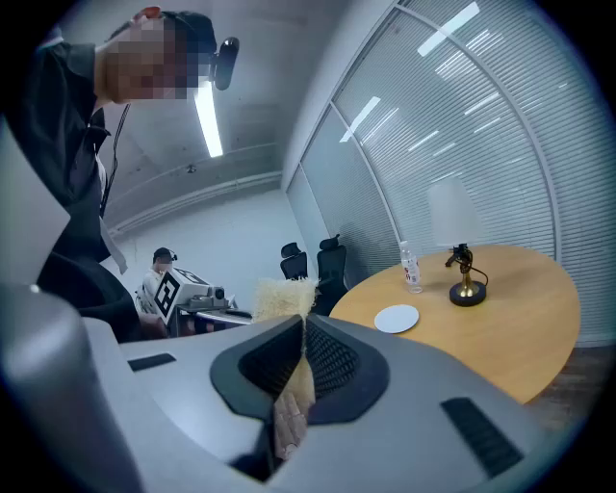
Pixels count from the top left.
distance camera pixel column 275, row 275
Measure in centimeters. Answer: I'd say 310.6 centimeters.
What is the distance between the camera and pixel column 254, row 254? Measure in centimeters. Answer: 300.5 centimeters, roughly.
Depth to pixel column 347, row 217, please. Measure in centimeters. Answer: 169.3 centimeters, roughly.
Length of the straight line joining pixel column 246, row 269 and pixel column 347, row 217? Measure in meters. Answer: Estimated: 2.339 meters.
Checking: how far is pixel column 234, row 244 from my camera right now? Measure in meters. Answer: The camera is 2.899 meters from pixel column 234, row 244.
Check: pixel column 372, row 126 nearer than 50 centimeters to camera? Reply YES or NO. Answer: NO
